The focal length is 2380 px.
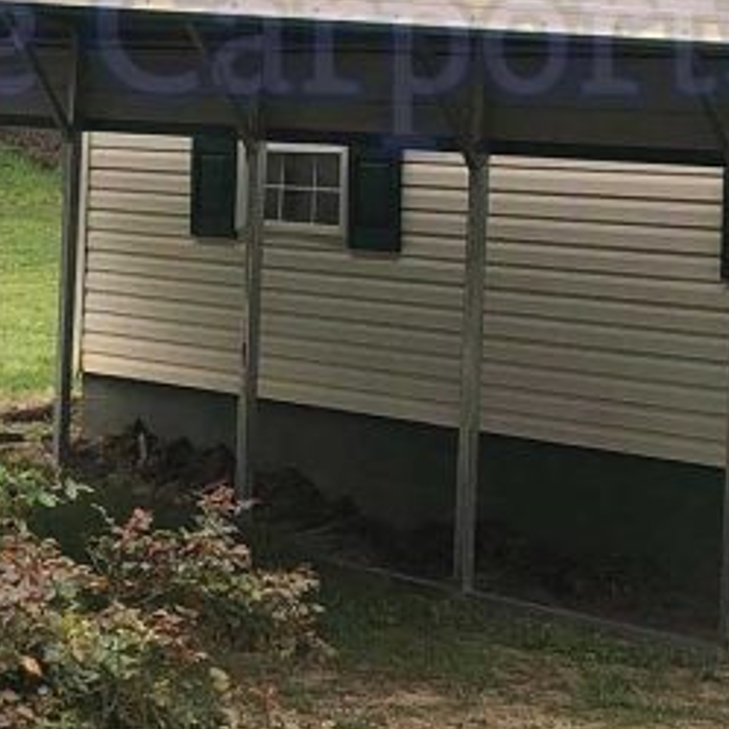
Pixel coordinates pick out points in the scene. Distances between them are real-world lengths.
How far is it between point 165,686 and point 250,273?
26.8 feet

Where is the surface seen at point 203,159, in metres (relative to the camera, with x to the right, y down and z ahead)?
(-1.01, -1.28, 14.82)

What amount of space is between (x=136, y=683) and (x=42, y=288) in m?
18.7

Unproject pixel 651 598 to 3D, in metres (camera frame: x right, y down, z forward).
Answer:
(1.40, 1.14, 11.69)

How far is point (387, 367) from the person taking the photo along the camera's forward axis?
13.5 metres

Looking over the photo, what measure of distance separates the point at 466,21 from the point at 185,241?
777 cm

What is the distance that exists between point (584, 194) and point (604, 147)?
131 cm

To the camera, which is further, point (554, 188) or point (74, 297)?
point (74, 297)

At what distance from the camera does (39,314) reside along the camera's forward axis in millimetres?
21775

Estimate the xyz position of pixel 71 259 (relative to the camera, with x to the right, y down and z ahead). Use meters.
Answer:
(-1.77, -0.64, 14.44)

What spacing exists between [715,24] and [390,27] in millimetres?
1177

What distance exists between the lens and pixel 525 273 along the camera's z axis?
1265 cm

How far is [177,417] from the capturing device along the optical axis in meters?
15.3

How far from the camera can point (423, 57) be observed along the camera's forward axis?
35.3 feet

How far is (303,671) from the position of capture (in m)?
9.59

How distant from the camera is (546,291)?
493 inches

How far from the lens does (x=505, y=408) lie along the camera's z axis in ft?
42.0

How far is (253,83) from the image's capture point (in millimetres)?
11957

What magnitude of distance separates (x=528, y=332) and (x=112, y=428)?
414cm

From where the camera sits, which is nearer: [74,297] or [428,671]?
[428,671]

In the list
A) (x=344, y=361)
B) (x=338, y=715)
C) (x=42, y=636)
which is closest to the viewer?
(x=42, y=636)

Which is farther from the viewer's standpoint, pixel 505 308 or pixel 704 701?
pixel 505 308

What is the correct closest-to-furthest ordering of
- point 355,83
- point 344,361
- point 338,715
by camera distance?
1. point 338,715
2. point 355,83
3. point 344,361
